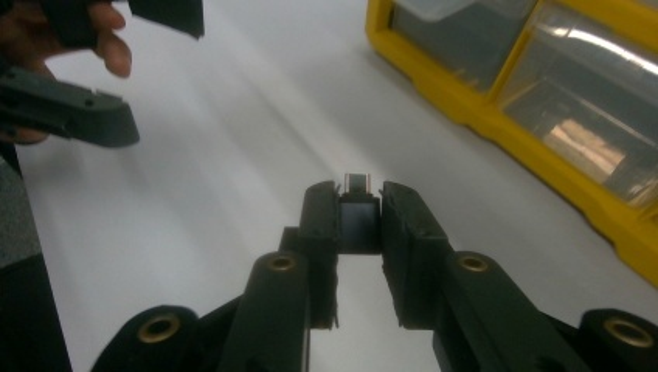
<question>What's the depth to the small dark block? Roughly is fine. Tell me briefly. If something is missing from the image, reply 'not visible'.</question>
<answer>Maybe 4 in.</answer>
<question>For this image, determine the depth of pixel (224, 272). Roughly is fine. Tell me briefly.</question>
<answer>It's 8 in away.</answer>
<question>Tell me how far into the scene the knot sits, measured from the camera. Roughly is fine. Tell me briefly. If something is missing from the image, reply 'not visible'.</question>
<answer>not visible</answer>
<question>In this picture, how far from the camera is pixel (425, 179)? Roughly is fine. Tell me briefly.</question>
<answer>Estimated at 10 in.</answer>
